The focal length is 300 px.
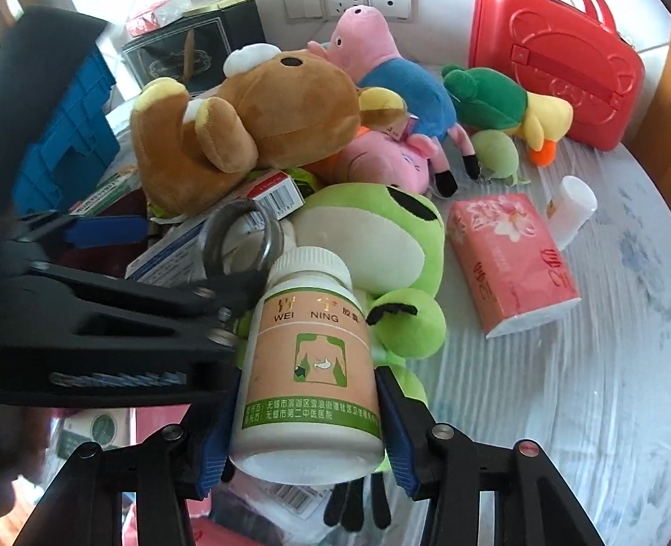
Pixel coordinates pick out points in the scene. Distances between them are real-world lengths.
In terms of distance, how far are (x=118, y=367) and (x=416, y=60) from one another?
2.253 feet

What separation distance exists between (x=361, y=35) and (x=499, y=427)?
39.1cm

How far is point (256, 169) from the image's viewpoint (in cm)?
18.9

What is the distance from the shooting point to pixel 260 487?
158 millimetres

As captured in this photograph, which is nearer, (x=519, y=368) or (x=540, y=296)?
(x=540, y=296)

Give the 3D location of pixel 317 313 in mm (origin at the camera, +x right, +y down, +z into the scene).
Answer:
(-6, 14, 106)

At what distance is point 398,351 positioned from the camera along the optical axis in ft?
0.45

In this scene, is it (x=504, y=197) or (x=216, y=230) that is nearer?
(x=216, y=230)

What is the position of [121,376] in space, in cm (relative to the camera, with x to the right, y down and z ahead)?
(-5.3, 2.5, 5.8)

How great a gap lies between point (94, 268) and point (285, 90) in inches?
7.94

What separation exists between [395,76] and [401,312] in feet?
0.84

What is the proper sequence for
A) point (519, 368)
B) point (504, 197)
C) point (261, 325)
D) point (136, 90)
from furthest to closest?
point (136, 90), point (504, 197), point (519, 368), point (261, 325)

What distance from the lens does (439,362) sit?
0.751ft

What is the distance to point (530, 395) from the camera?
20.5 centimetres

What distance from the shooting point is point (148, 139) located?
130 millimetres

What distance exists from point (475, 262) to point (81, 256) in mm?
332

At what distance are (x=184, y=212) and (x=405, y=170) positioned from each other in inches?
6.81

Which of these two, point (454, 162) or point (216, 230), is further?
point (454, 162)

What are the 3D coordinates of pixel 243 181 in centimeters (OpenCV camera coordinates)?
(-5.9, -6.1, 18.7)

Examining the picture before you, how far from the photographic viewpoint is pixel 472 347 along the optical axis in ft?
0.76

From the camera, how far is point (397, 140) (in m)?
0.26

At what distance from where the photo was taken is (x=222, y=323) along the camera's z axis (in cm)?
9.5

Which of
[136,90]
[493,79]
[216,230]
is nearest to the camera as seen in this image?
[216,230]
